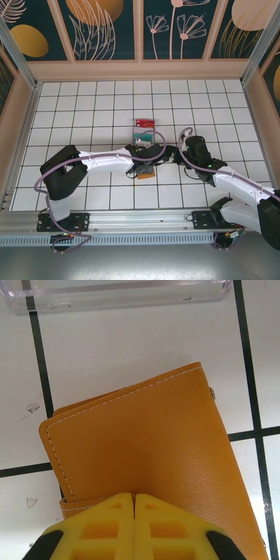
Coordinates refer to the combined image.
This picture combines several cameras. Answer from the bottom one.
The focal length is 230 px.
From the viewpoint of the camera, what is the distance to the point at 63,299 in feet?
0.359

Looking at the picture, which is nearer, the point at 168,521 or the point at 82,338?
the point at 168,521

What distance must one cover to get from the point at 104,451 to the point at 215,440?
4.6 cm

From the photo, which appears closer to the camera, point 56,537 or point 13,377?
point 56,537

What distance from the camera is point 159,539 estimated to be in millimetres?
60

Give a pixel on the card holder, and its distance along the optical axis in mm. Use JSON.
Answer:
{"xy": [144, 437], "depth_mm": 95}

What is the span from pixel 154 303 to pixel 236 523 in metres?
0.105

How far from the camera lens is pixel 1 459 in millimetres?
113

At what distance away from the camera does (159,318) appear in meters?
0.111

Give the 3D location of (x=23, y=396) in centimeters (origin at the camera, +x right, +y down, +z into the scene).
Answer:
(-5.8, -1.2, 11.2)

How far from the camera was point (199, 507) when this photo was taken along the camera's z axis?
0.313 ft

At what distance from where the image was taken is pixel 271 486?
0.117m

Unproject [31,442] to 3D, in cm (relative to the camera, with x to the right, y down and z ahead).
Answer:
(-5.4, 1.1, 11.3)

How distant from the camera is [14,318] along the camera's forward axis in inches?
4.31

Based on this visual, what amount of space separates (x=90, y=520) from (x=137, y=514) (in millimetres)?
15

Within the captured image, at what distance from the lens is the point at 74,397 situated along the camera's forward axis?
0.368 feet

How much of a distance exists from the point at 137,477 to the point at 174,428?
0.083 ft
